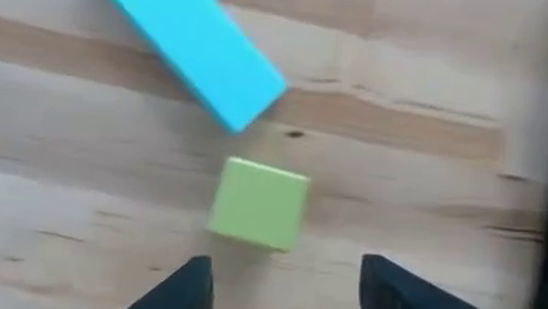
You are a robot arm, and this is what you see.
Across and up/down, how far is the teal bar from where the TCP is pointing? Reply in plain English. Jog 36 millimetres left and 50 millimetres up.
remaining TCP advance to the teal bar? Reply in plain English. Something like 109 millimetres.
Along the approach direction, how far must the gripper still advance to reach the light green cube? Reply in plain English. 74 millimetres ahead.
